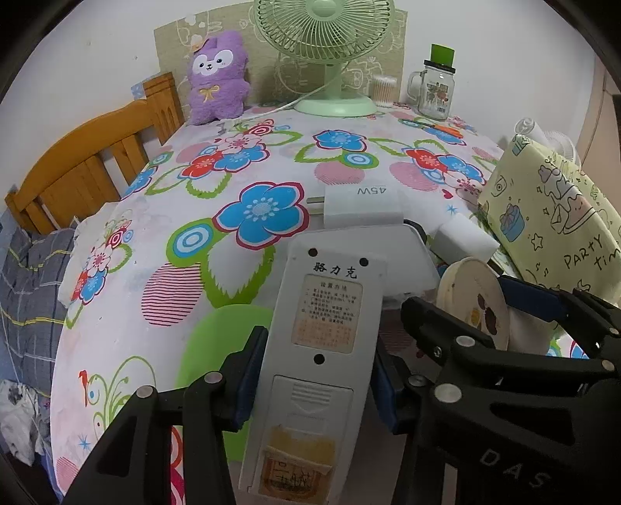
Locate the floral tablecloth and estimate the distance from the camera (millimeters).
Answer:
(163, 218), 205 millimeters

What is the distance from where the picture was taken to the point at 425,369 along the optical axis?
0.119 metres

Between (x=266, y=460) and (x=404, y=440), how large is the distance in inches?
2.87

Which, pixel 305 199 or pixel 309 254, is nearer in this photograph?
pixel 309 254

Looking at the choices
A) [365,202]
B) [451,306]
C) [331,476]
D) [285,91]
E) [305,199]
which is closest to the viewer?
[331,476]

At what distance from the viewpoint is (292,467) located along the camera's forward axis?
69 millimetres

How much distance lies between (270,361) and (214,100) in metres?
0.486

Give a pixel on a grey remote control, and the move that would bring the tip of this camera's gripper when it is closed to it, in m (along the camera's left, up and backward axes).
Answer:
(318, 342), offset (-0.002, 0.008, 0.042)

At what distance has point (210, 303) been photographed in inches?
5.80

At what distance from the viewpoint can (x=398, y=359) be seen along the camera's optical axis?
86 millimetres

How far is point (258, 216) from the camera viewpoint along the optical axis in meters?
0.198

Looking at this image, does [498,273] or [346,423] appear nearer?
[346,423]

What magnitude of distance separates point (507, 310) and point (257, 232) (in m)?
0.195

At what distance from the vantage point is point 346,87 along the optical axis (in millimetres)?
455

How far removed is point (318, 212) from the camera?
198 mm

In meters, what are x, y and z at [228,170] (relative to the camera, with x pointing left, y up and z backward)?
(0.100, 0.119, -0.251)

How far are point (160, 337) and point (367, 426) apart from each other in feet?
0.454

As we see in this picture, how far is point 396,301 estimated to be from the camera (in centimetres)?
11.9

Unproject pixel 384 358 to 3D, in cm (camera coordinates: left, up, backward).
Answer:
(-2.8, -3.5, -8.8)
